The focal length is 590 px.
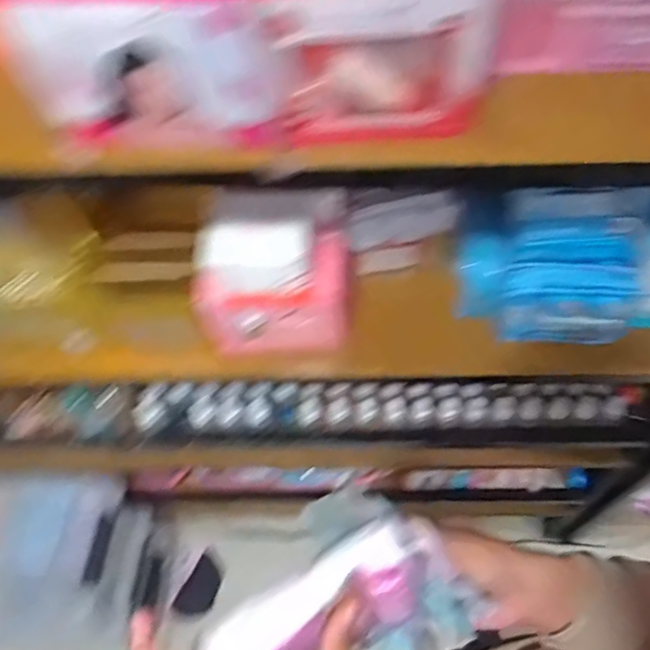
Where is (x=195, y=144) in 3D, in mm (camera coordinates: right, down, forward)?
(-87, -123, 414)

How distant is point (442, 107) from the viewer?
0.39 m

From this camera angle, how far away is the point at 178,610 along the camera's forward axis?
1395 millimetres

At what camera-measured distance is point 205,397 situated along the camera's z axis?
2.981 feet

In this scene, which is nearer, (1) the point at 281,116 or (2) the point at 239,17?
(2) the point at 239,17

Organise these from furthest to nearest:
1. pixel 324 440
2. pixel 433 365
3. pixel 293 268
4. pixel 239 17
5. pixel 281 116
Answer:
pixel 324 440 → pixel 433 365 → pixel 293 268 → pixel 281 116 → pixel 239 17

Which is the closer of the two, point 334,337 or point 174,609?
point 334,337

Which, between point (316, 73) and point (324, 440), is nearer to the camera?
point (316, 73)

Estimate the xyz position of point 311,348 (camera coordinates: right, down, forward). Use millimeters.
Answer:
(-15, 29, 712)

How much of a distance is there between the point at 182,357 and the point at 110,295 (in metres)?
0.11

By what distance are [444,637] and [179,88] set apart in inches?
16.26

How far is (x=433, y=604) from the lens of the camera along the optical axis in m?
0.42

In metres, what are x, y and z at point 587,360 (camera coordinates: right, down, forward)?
(0.362, 0.049, 0.785)

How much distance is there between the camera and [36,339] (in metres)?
0.70

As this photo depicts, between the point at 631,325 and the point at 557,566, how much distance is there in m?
0.36

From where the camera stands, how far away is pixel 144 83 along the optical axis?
15.21 inches

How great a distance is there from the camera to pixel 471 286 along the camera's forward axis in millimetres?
666

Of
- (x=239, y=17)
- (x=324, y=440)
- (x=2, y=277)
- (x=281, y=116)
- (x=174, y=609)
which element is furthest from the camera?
(x=174, y=609)

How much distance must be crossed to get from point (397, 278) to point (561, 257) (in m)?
0.24

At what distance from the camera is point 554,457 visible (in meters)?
0.94

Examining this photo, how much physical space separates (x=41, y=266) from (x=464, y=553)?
1.712 ft

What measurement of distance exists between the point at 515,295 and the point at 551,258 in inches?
2.15

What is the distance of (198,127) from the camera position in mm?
406
